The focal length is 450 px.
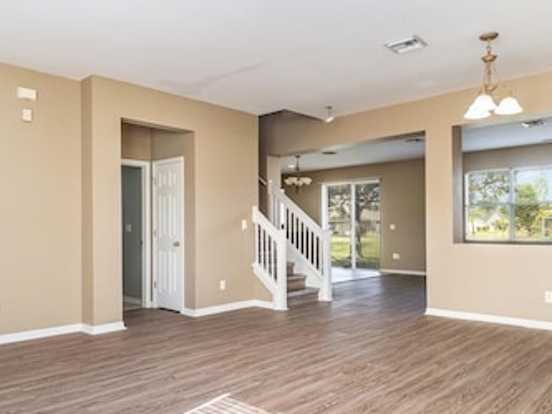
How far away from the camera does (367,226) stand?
1160cm

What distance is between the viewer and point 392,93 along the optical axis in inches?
231

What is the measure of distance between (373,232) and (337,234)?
1.04 m

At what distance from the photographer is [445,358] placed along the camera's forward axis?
13.0 feet

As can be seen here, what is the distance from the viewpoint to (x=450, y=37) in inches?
163

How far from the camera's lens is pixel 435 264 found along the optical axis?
590 centimetres

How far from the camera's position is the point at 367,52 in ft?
14.7

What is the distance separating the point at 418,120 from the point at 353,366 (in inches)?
145

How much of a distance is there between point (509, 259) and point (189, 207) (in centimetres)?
413

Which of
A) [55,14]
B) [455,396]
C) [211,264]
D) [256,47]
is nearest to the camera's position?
[455,396]

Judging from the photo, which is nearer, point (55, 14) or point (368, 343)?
point (55, 14)

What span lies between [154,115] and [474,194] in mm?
7481

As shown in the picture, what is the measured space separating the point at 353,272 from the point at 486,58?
24.4ft

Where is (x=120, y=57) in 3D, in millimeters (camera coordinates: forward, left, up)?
(4575, 1582, 1507)

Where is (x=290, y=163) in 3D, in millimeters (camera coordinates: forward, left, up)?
(11349, -363, 1085)

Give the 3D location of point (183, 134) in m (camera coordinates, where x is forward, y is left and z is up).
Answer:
(6.28, 1.31, 0.99)

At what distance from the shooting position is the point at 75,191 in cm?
519

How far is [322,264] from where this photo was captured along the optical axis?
7293 millimetres

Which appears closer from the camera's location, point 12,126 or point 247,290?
point 12,126

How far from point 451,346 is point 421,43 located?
2923mm

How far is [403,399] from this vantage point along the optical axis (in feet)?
9.87

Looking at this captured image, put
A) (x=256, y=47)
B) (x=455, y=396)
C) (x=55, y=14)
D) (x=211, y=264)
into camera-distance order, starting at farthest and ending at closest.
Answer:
(x=211, y=264)
(x=256, y=47)
(x=55, y=14)
(x=455, y=396)
